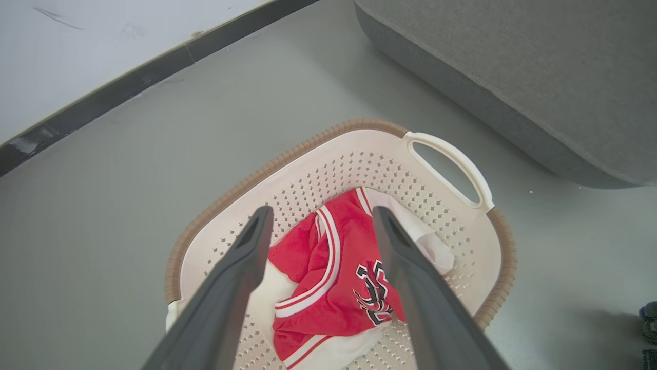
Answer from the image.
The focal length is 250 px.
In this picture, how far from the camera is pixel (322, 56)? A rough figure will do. approx. 0.61 metres
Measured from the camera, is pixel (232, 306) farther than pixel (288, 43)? no
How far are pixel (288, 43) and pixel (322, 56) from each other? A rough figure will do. approx. 0.10 metres
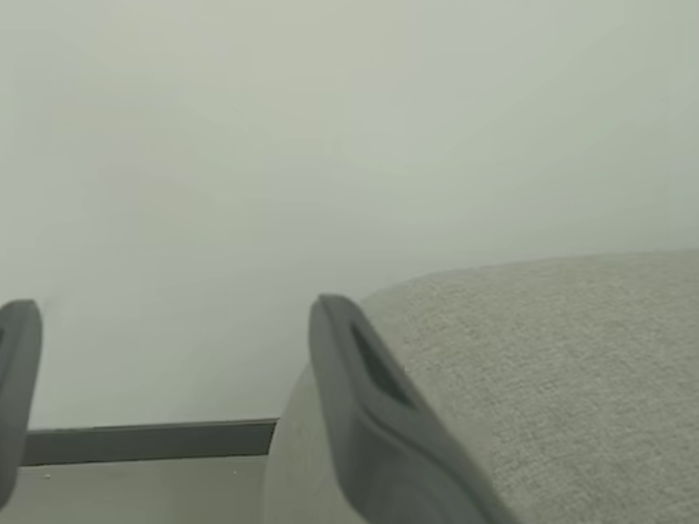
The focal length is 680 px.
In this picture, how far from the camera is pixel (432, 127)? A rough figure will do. approx. 0.64 metres
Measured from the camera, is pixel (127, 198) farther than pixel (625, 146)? no
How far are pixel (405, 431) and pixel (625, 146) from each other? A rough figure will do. approx. 0.65 metres
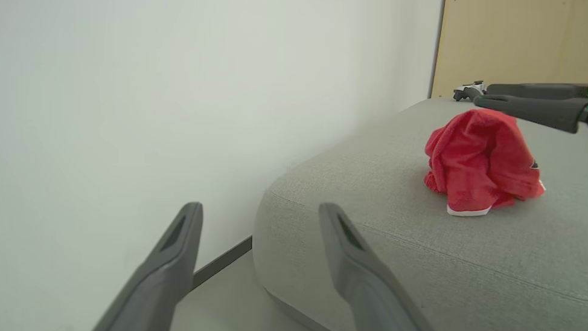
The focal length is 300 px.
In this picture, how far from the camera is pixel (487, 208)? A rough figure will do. approx. 0.42 metres
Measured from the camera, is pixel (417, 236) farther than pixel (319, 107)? no
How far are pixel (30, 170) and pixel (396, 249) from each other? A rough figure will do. approx. 0.63 metres
